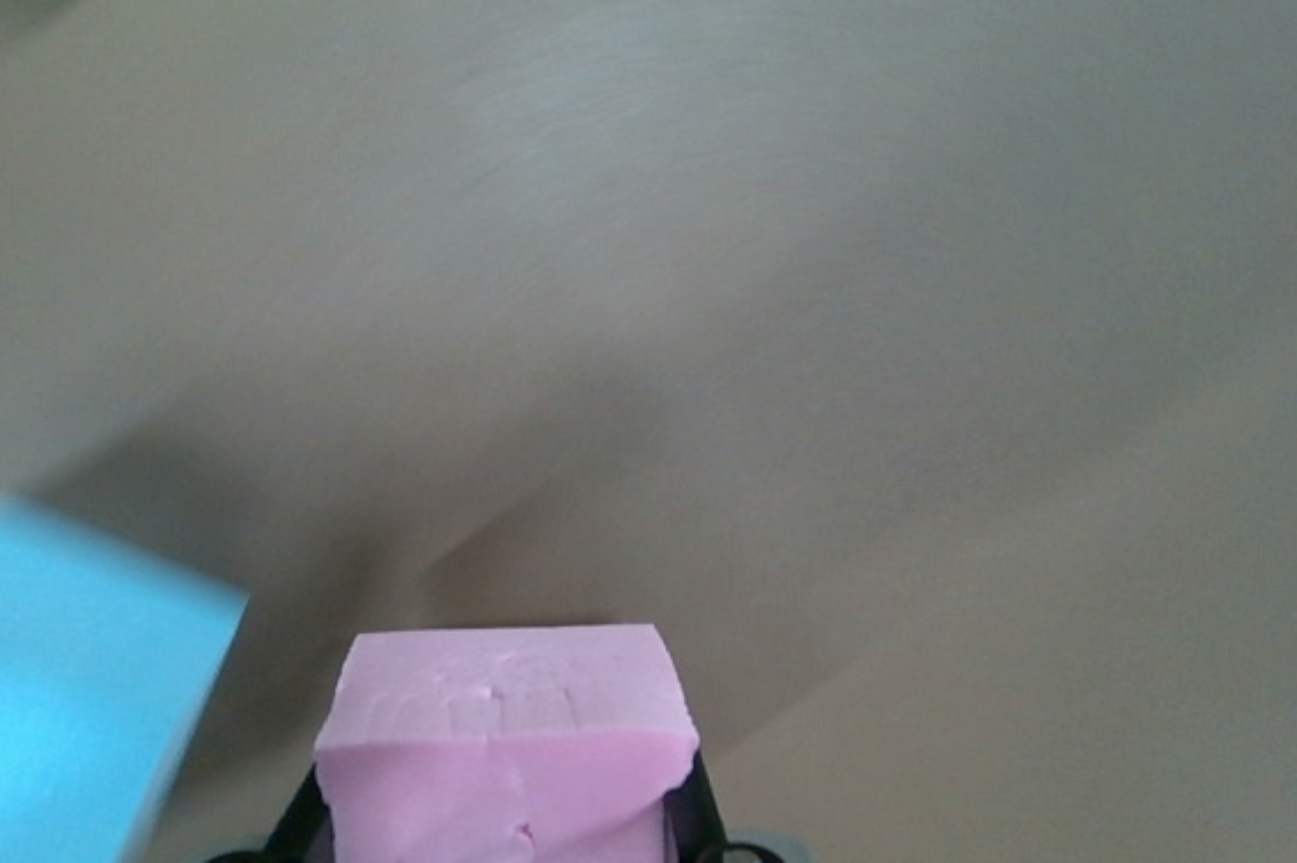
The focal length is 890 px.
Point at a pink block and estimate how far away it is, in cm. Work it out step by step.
Location: (499, 765)
Edge pixels: (334, 817), (662, 817)
Apparent span = 662 - 334 = 328 px
Actual span ≈ 5.0 cm
Distance from the camera = focal length * actual span / apparent span = 890 * 5.0 / 328 = 13.6 cm
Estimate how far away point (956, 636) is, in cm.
23.4
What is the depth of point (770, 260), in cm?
20.9
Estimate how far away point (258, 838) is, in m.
0.22
